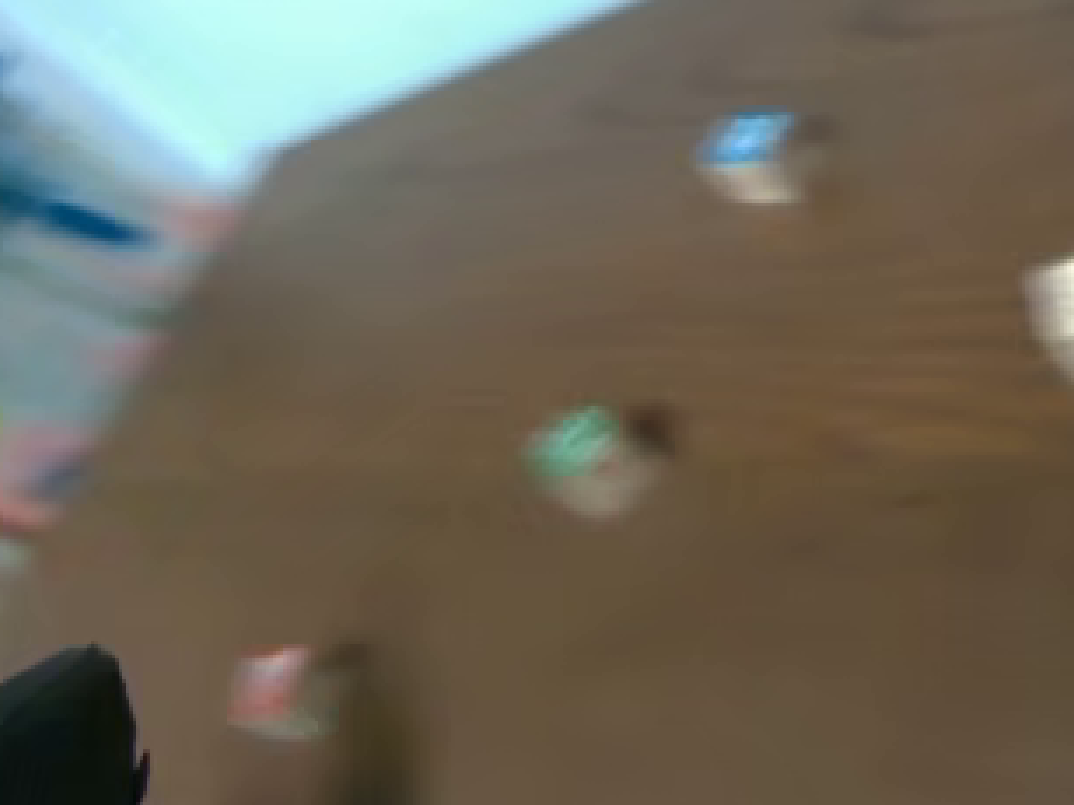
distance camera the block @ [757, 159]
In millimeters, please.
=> Depth: 501 mm.
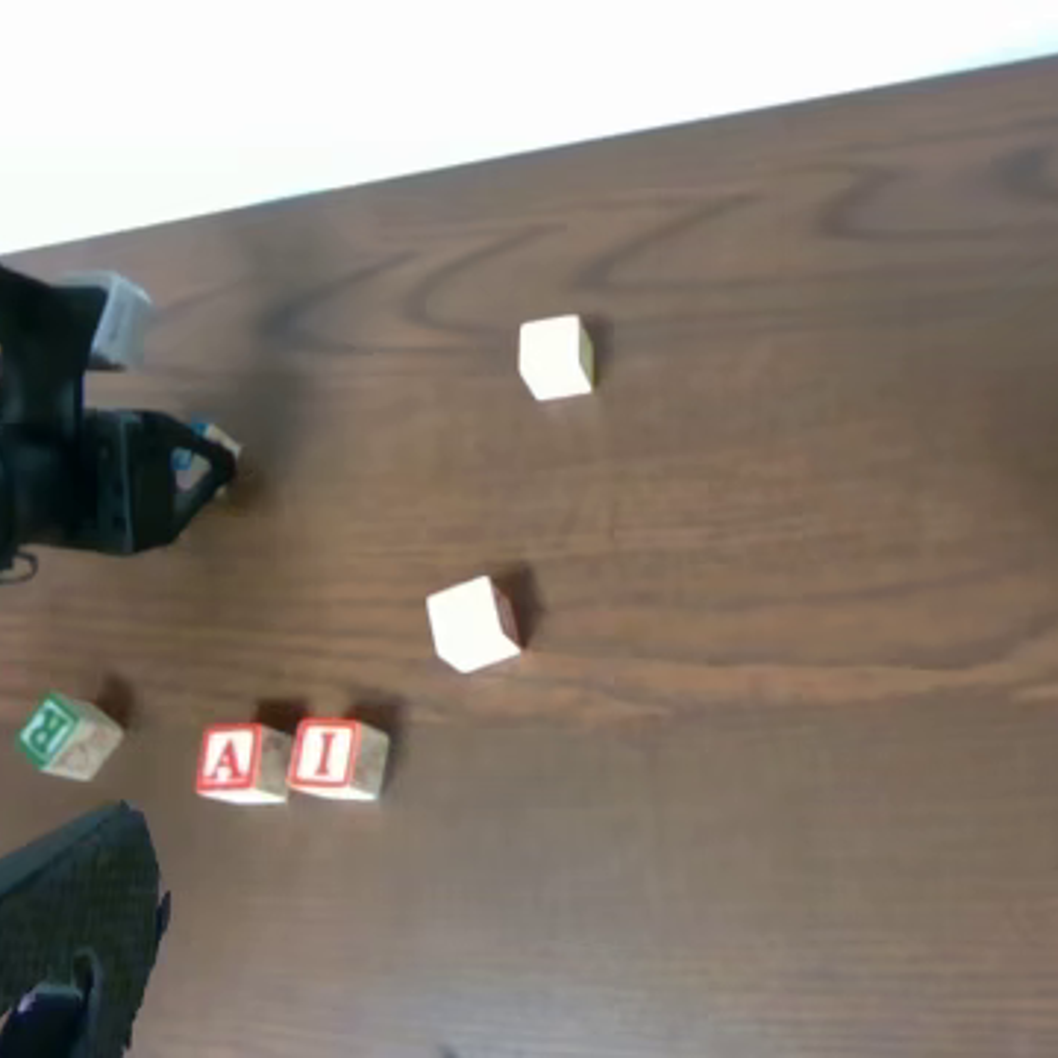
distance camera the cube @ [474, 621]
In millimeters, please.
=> Depth: 427 mm.
